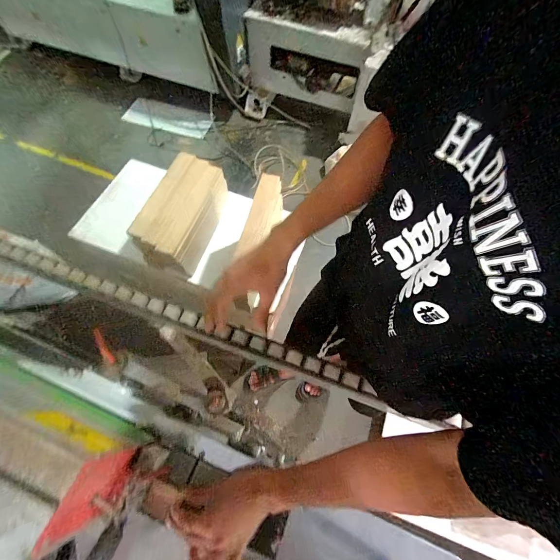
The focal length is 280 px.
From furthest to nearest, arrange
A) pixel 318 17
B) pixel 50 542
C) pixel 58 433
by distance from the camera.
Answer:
pixel 318 17
pixel 58 433
pixel 50 542

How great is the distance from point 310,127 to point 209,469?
7.114ft

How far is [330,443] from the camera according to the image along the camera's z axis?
129.7 centimetres

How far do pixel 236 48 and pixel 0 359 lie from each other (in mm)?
2021

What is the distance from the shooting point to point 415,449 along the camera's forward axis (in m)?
0.412

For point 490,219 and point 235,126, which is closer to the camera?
point 490,219

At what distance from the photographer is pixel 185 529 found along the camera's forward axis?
0.413m

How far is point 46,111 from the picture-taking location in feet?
6.613

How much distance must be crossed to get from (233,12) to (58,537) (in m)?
2.222

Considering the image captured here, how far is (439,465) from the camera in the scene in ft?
1.242

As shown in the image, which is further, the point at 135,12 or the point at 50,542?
the point at 135,12

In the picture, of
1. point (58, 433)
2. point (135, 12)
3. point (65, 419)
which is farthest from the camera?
point (135, 12)

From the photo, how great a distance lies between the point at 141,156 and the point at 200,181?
166.9cm

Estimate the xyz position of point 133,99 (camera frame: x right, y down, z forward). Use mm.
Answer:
(-1164, -1436, 2255)

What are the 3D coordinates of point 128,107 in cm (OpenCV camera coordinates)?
(-119.4, -136.2, 223.0)

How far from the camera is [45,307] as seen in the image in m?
1.487

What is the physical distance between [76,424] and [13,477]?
10.1 cm

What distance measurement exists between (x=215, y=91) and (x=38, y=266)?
2.050 metres

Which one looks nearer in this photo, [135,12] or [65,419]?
[65,419]

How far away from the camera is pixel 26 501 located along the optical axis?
28.4cm

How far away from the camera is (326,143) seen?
2.084m

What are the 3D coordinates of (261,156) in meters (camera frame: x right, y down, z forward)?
(-0.134, -0.882, 2.025)

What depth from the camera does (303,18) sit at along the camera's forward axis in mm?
1697
